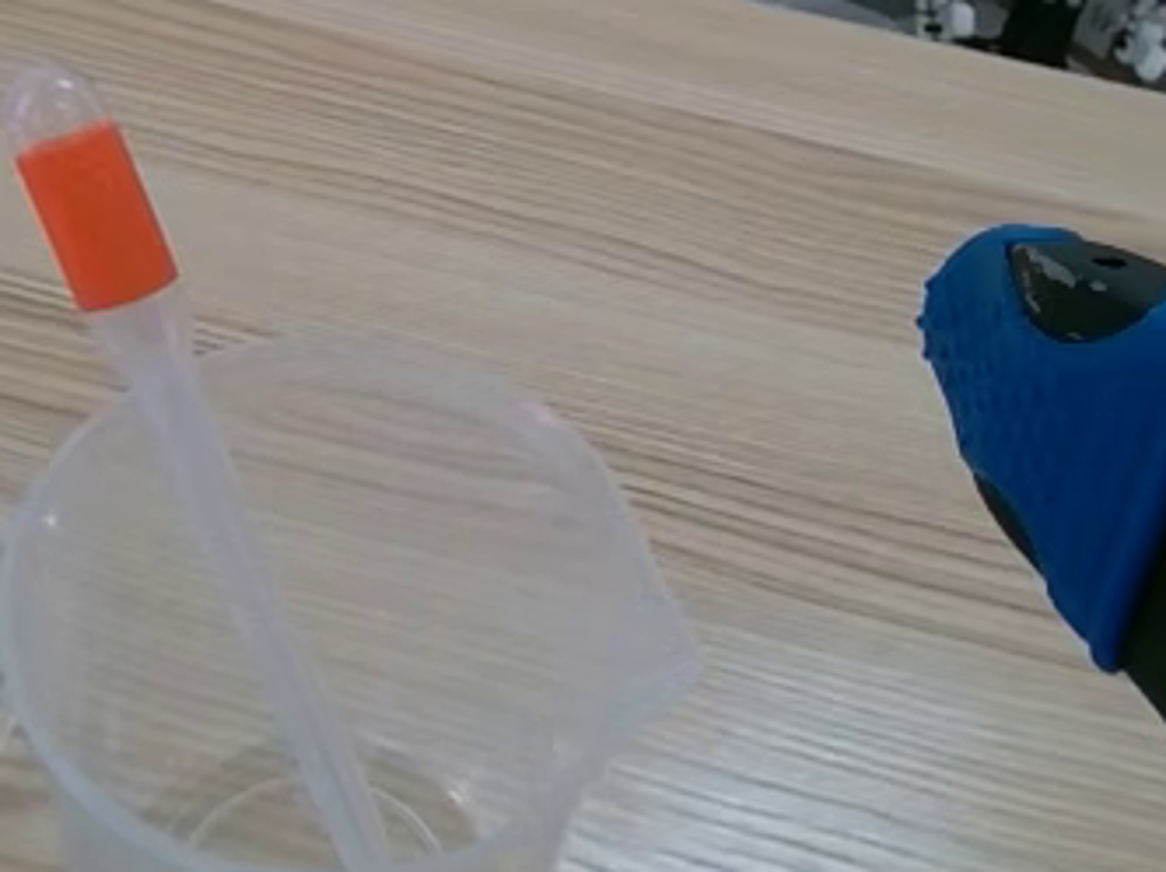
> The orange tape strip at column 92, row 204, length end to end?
approx. 0.8 inches
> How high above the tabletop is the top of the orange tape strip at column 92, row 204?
approx. 5.0 inches
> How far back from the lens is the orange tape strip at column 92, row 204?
approx. 6.3 inches
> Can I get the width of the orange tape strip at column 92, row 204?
approx. 0.5 inches
